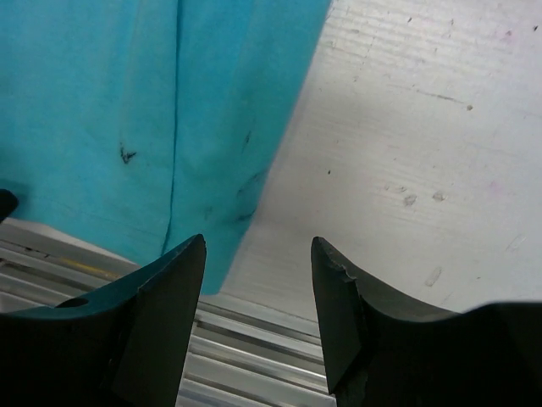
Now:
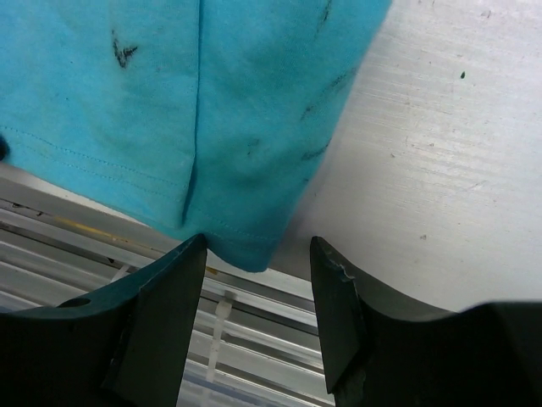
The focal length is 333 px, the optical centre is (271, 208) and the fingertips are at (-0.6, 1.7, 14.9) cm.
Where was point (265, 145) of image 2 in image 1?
[215, 211]
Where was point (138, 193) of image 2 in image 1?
[131, 241]
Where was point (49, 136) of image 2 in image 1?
[70, 203]
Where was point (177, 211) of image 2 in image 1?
[157, 253]
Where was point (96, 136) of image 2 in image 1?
[104, 203]
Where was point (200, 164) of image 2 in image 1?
[173, 222]
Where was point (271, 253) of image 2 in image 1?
[222, 282]
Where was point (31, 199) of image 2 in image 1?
[46, 245]
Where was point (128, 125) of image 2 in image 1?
[126, 196]
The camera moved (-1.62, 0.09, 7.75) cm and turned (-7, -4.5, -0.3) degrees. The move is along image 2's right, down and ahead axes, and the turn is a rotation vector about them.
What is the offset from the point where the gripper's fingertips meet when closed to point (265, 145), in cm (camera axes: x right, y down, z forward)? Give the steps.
In image 1: (215, 211)
Lens distortion: small
With the camera's turn undone = (215, 211) rotated by (7, 4.5, 0.3) degrees = (241, 170)
Disparity in y = 170 - 145 = 25 px
Pixels from centre = 170 - 208 = -38 px
Depth = (focal length * move down - pixels from centre * move ahead) / disparity = (333 * 0.09 - (-38) * 7.75) / 25 = (29.97 - (-294.5)) / 25 = 324.47 / 25 = 13.0 cm
Right of the camera = (x - centre x) * depth / focal length = (265 - 271) * 13.0 / 333 = -0.2 cm
Down from the camera = (y - centre y) * depth / focal length = (145 - 208) * 13.0 / 333 = -2.5 cm
From the fingertips = (right, down, depth) - fingertips = (-0.2, -2.5, 13.0) - (-0.6, 1.7, 14.9) = (0.4, -4.2, -1.9) cm
If I closed now, would that point be between the fingertips? no
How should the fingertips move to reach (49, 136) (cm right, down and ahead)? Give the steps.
In image 1: (70, 203)
Lens distortion: small
With the camera's turn undone = (70, 203) rotated by (7, 4.5, 0.3) degrees = (103, 162)
Disparity in x = 103 - 49 = 54 px
Pixels from centre = 103 - 271 = -168 px
Depth = (focal length * move right - pixels from centre * move ahead) / disparity = (333 * (-1.62) - (-168) * 7.75) / 54 = (-539.46 - (-1302)) / 54 = 762.54 / 54 = 14.1 cm
Right of the camera = (x - centre x) * depth / focal length = (49 - 271) * 14.1 / 333 = -9.4 cm
Down from the camera = (y - centre y) * depth / focal length = (136 - 208) * 14.1 / 333 = -3.0 cm
From the fingertips = (right, down, depth) - fingertips = (-9.4, -3.0, 14.1) - (-0.6, 1.7, 14.9) = (-8.8, -4.7, -0.8) cm
If I closed now, would that point be between the fingertips? no
